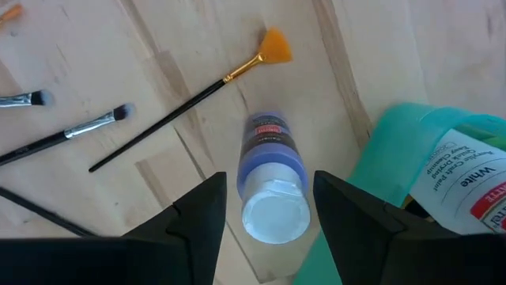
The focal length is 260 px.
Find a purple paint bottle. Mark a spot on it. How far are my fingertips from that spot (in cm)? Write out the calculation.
Where the fingertips would meet: at (277, 184), depth: about 10.9 cm
Purple paint bottle: at (272, 171), depth: about 10.4 cm
Forward = object depth - fingertip depth = 10.4 - 10.9 = -0.5 cm
Right of the fingertips: about -0.3 cm
Down from the fingertips: about -0.6 cm
Straight-line distance = sqrt(forward^2 + right^2 + down^2) = sqrt((-0.5)^2 + (-0.3)^2 + (-0.6)^2) = 0.8 cm
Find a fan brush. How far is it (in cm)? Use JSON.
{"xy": [272, 46], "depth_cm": 16.7}
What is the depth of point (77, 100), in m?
0.183
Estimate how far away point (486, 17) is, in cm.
16.1
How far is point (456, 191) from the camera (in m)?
0.120
